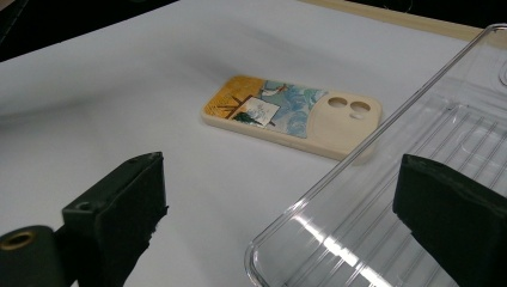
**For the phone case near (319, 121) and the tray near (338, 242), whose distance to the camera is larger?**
The phone case

